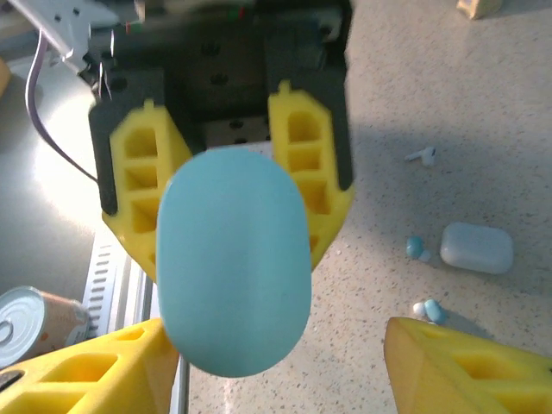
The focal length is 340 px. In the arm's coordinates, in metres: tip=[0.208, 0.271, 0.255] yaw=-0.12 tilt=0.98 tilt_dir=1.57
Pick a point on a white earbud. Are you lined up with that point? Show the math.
White earbud: pixel (428, 154)
Spot straight below the gripper: (282, 335)
Offset right in the picture ≈ 0.127 m
Offset up in the picture ≈ 0.219 m
Picture right, in the arm's axes = (cos(yaw), sin(yaw)) = (cos(-0.12), sin(-0.12)) = (0.993, -0.120)
Picture up, in the arm's axes = (-sin(yaw), cos(yaw)) = (0.120, 0.993)
Move = offset right × picture right + offset up × picture up = 0.127 × (0.993, -0.120) + 0.219 × (0.120, 0.993) = (0.152, 0.202) m
New position = tip + move = (0.208, 0.271) + (0.152, 0.202) = (0.360, 0.473) m
Length of the move = √(0.152² + 0.202²) = 0.253 m
Lined up (within 0.02 m)? 0.253 ≥ 0.02, so no
